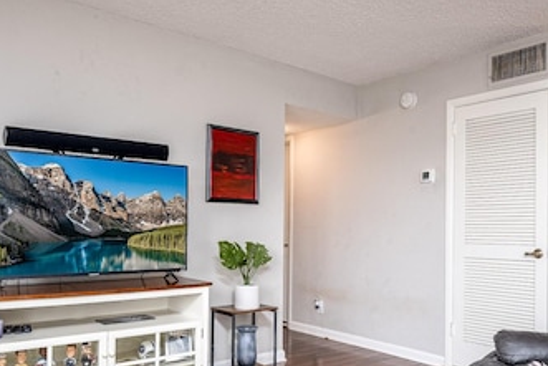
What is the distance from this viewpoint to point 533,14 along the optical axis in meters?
3.26

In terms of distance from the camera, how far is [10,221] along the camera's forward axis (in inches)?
103

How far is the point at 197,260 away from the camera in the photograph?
364cm

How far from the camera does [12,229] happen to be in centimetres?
262

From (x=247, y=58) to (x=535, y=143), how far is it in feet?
7.40

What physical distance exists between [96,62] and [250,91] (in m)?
1.21

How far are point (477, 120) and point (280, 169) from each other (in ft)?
5.26

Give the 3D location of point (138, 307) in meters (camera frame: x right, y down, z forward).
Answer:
(-0.91, 0.84, 3.24)

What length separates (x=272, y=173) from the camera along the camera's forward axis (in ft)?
13.5

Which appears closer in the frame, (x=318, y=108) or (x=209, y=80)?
(x=209, y=80)

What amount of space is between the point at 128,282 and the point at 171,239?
42 cm

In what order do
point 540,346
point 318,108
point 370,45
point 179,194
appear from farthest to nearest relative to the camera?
point 318,108
point 370,45
point 179,194
point 540,346

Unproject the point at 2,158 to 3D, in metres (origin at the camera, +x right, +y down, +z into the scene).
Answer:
(-1.41, -0.12, 2.63)

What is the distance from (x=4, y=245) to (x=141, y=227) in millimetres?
770

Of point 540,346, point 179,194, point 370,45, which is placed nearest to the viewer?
point 540,346

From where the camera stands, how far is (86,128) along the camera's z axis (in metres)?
3.22

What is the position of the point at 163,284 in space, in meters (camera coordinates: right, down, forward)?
(-0.72, 0.66, 3.15)

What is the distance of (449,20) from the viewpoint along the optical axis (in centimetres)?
340

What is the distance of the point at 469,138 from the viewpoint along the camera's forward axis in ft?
12.8

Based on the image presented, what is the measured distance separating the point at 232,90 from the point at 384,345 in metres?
2.61

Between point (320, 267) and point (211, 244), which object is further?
point (320, 267)

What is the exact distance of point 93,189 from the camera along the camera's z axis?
2.91 m

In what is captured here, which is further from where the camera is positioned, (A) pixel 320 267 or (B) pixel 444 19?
(A) pixel 320 267
